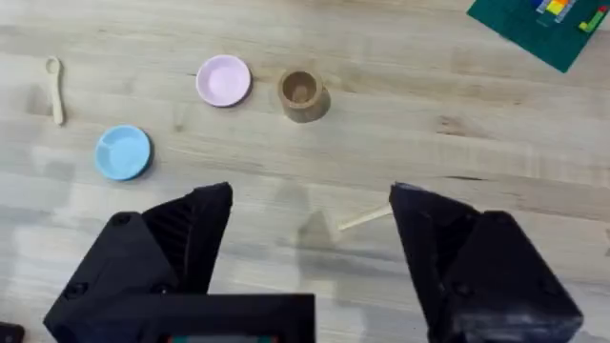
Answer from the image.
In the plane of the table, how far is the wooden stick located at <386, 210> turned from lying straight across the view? ~19°
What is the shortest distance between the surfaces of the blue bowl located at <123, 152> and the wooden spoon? ~72 mm
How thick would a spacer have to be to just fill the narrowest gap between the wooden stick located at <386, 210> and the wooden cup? ~141 mm
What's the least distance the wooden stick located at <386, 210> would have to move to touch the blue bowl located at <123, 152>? ~277 mm
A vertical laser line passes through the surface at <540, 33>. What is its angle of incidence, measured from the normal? ~4°
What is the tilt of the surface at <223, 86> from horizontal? ~3°
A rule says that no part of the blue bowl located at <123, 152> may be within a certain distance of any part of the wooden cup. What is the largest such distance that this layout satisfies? ~196 mm
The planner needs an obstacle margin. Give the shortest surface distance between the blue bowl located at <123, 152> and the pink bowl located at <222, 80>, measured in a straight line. ~93 mm
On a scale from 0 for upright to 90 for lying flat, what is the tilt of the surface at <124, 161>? ~87°
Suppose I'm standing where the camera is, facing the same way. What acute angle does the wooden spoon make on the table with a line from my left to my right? ~79°
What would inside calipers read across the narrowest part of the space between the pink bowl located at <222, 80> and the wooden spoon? ~203 mm
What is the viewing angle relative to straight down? ~10°
